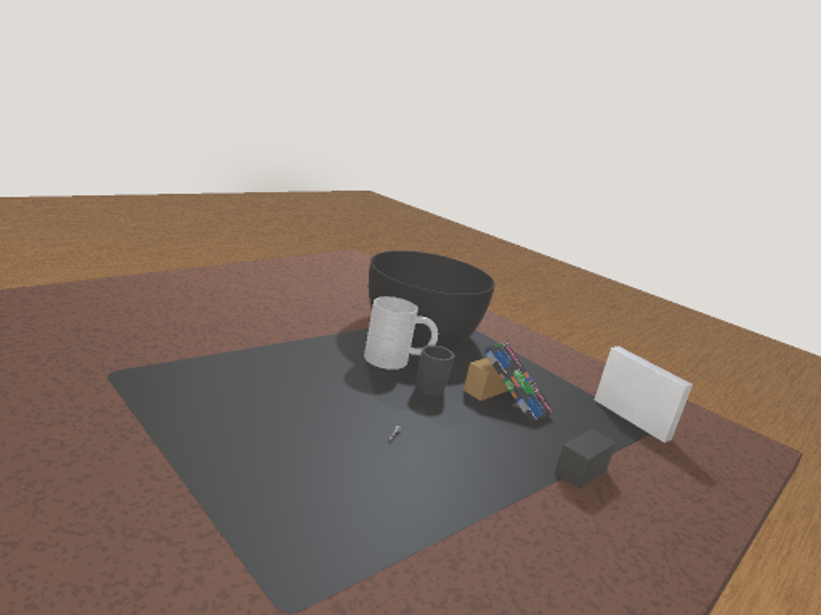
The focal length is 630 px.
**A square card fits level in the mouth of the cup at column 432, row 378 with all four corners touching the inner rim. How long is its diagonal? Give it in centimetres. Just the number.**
4

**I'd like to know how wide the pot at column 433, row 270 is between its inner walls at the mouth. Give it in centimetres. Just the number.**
20

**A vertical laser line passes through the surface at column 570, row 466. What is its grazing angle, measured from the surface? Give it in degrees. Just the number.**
0

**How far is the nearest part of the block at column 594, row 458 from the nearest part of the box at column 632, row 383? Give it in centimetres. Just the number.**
14

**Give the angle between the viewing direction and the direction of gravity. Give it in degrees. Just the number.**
70

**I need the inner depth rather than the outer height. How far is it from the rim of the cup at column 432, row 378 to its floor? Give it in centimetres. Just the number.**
5

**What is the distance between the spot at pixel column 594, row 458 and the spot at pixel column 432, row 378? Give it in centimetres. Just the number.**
24

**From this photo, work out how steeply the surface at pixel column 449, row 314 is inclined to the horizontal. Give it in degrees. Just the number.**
82

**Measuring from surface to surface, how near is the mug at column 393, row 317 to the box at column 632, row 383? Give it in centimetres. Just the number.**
25

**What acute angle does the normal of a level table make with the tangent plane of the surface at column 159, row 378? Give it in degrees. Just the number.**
90

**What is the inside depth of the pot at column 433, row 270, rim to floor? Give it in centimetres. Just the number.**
10

